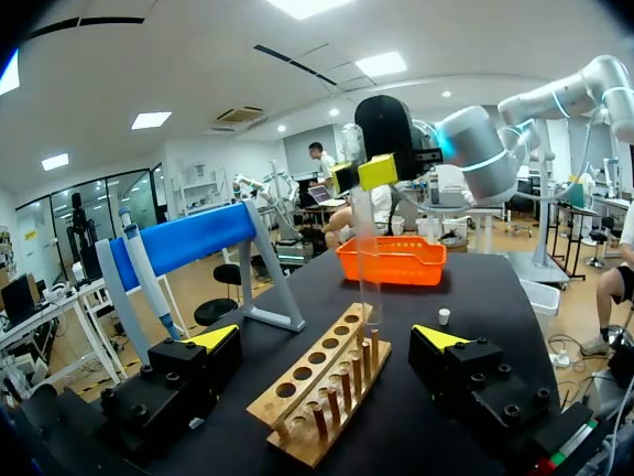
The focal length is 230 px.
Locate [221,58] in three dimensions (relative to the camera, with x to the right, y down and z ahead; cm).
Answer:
(-105.8, -196.8, 184.6)

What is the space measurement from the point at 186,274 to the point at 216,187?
2.201m

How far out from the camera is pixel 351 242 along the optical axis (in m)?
0.719

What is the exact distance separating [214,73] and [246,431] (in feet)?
10.377

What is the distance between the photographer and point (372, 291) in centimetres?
22.3

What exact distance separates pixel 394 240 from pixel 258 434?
0.618 metres

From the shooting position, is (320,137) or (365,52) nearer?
(365,52)

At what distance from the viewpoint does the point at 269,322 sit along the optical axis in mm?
488

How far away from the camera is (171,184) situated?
405.7cm

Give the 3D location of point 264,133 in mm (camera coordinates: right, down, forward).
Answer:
(-1312, -2595, 5329)

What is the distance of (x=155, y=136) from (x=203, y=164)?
1.247 metres

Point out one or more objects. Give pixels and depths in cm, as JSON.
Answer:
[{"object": "tube", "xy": [364, 264], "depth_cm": 21.6}]

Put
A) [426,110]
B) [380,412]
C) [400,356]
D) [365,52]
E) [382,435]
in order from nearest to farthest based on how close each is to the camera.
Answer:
[382,435]
[380,412]
[400,356]
[365,52]
[426,110]

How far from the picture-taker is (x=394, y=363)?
0.320m

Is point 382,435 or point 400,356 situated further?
point 400,356

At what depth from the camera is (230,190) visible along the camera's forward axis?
16.557 ft

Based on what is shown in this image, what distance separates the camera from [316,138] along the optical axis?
5821 mm

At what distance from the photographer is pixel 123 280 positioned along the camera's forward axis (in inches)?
8.61
